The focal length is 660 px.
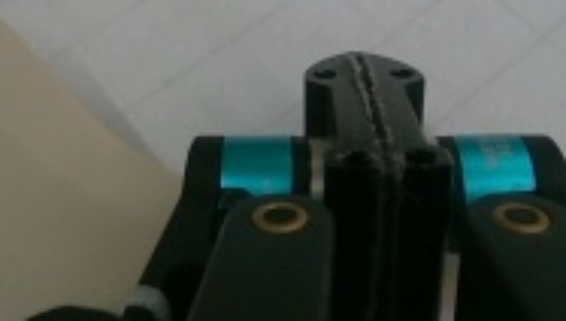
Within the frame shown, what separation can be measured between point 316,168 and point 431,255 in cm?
1.6

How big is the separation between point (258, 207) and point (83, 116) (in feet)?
0.150

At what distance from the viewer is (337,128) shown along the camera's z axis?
0.079m

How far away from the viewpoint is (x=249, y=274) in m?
0.061

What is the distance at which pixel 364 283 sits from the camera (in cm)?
7.7

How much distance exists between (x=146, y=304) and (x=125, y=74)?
2.75 inches

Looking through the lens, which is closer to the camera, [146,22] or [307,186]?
[307,186]

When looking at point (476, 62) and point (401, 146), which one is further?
point (476, 62)

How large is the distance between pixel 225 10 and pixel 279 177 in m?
0.065

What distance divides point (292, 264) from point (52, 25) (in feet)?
0.304

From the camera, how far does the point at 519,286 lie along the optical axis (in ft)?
0.195

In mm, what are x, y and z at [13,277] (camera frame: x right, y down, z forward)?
(-38, 16, 96)

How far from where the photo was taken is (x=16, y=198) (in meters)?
0.100

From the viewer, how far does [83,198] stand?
99 millimetres

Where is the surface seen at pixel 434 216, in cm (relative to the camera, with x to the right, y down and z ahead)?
(1.7, 0.6, 7.5)

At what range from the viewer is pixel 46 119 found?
0.340 ft

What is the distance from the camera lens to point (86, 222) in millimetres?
98

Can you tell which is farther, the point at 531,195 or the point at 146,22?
the point at 146,22

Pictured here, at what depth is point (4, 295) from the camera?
0.095 meters

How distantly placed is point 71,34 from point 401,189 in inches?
3.36

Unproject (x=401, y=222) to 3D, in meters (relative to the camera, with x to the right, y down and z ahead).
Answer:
(0.013, 0.007, 0.075)
